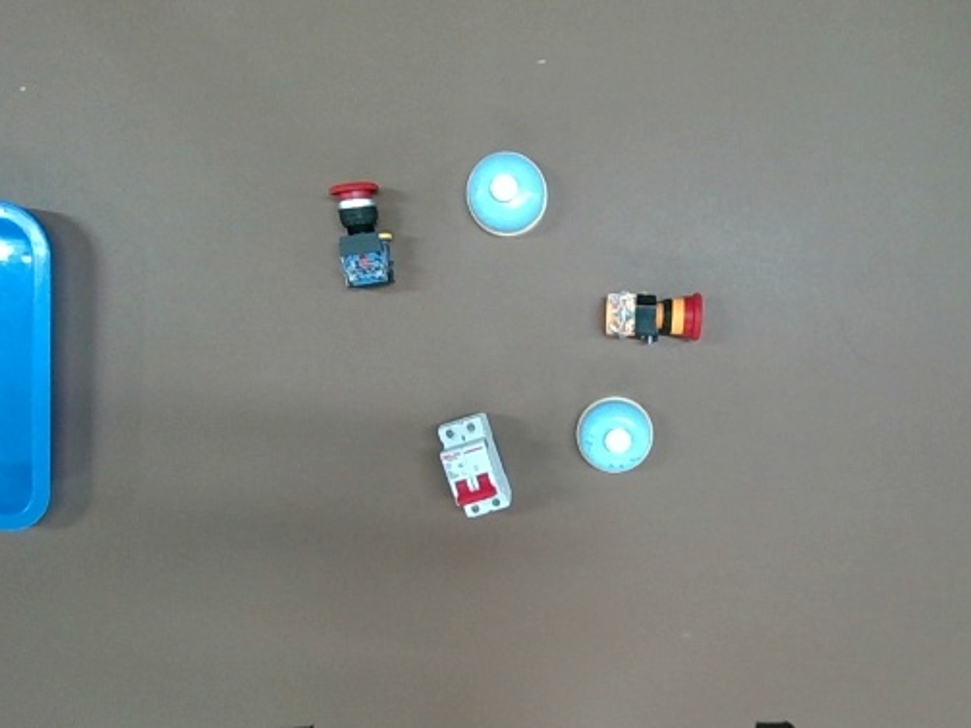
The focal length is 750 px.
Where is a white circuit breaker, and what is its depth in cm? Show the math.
Position in the image: (477, 481)
Edge pixels: (458, 420), (488, 512)
Size in the image = √((488 − 458)² + (512 − 420)²) = 97 px
Actual size ≈ 7.7 cm
Depth = focal length × actual size ÷ size in the image = 750 × 7.7 ÷ 97 = 59.5 cm
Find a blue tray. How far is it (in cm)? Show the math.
Position in the image: (6, 252)
Edge pixels: (6, 203), (6, 528)
Size in the image = 528 − 203 = 325 px
Actual size ≈ 26.0 cm
Depth = focal length × actual size ÷ size in the image = 750 × 26.0 ÷ 325 = 60.0 cm
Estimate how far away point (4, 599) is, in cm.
66.0
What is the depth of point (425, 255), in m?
0.608
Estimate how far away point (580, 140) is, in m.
0.593
